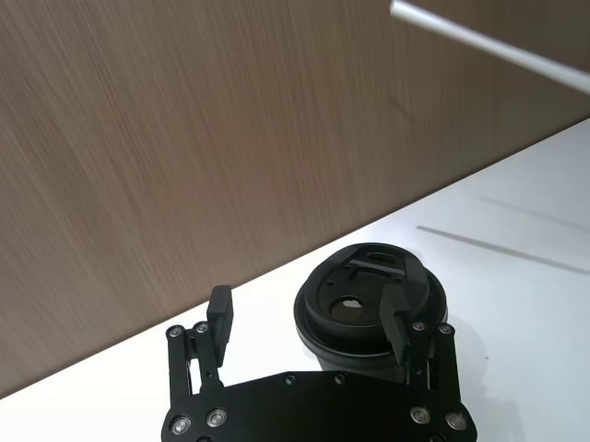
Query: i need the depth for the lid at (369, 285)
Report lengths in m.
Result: 0.21 metres
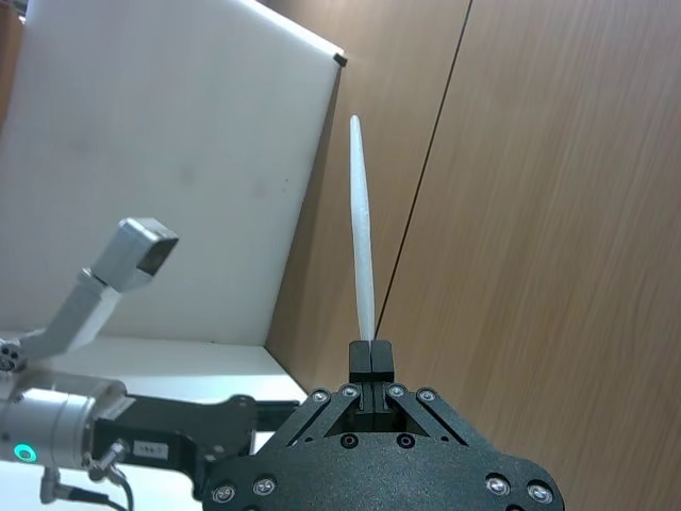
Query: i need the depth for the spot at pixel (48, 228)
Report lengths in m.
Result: 0.73 metres
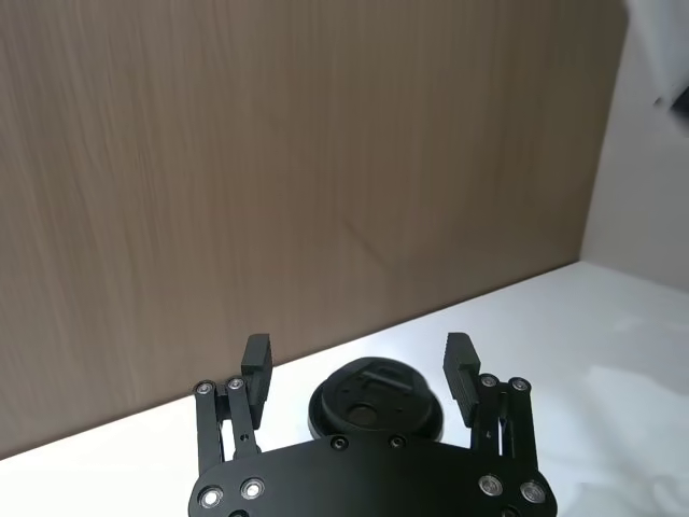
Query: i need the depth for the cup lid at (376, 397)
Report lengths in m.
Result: 0.27 metres
